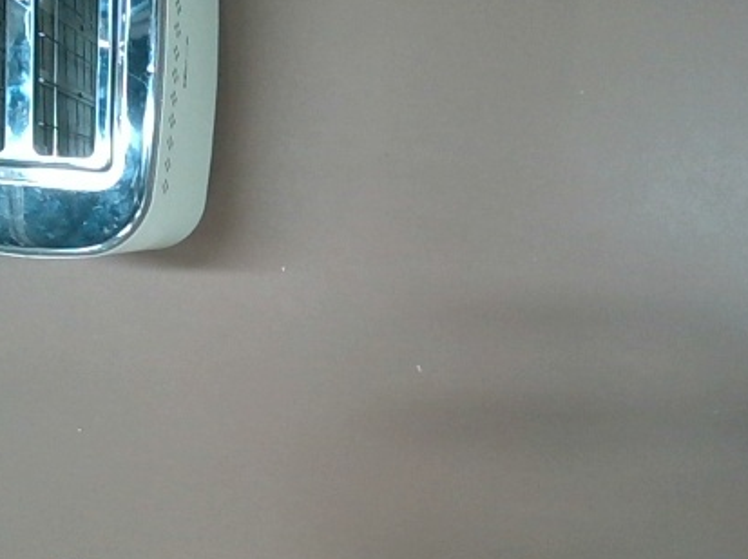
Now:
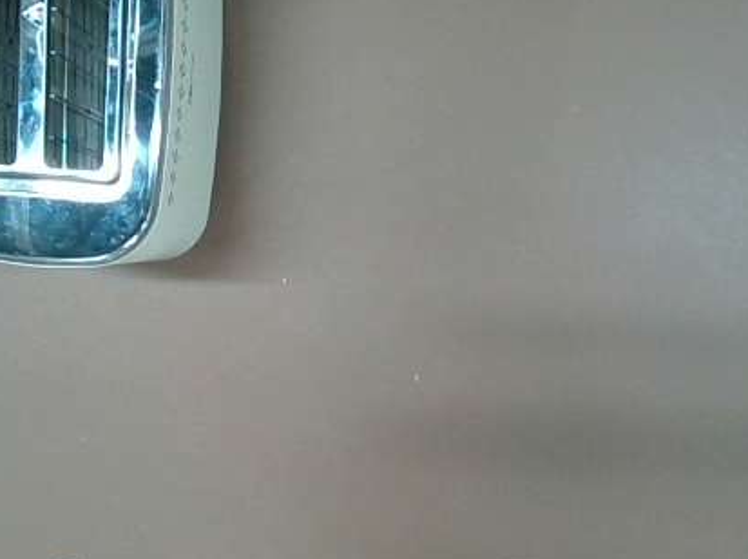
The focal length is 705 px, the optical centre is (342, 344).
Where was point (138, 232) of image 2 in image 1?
[132, 221]
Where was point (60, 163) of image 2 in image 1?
[51, 150]
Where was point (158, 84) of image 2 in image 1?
[151, 67]
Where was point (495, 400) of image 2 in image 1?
[499, 391]
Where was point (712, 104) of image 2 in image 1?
[724, 85]
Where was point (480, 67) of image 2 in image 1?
[485, 49]
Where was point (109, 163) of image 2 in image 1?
[101, 150]
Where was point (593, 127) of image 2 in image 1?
[601, 110]
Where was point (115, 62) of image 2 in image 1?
[105, 44]
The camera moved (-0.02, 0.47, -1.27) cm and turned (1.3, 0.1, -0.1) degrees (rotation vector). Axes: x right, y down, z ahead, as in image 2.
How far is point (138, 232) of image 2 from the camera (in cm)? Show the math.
In image 1: (132, 221)
Lens distortion: small
With the camera's turn undone = (132, 221) rotated by (-1.3, -0.1, 0.1) degrees = (132, 237)
Shift in x = 132 - 138 = -6 px, too small to triangulate
Depth by eye ≈ 41.8 cm
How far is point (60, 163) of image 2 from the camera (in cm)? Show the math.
In image 1: (51, 150)
Lens distortion: small
With the camera's turn undone = (51, 150) rotated by (-1.3, -0.1, 0.1) degrees = (52, 166)
Shift in x = 52 - 60 = -8 px, too small to triangulate
Depth by eye ≈ 42.6 cm
